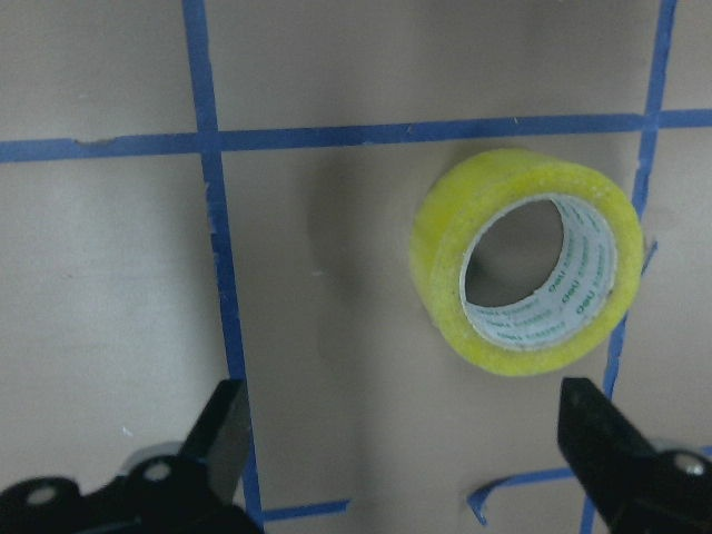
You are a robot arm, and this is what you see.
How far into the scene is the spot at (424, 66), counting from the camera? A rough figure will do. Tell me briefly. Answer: Relative to the camera, the spot at (424, 66) sits at a depth of 26 cm.
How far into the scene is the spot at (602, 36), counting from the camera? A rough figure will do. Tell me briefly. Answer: Relative to the camera, the spot at (602, 36) sits at a depth of 27 cm.
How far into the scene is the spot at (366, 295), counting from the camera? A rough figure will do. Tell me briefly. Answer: Relative to the camera, the spot at (366, 295) sits at a depth of 30 cm.
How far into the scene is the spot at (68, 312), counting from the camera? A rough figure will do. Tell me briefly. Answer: Relative to the camera, the spot at (68, 312) sits at a depth of 28 cm.
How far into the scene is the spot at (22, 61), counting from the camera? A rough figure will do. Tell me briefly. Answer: Relative to the camera, the spot at (22, 61) sits at a depth of 24 cm.
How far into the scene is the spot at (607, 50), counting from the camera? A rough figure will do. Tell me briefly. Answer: Relative to the camera, the spot at (607, 50) sits at a depth of 28 cm.
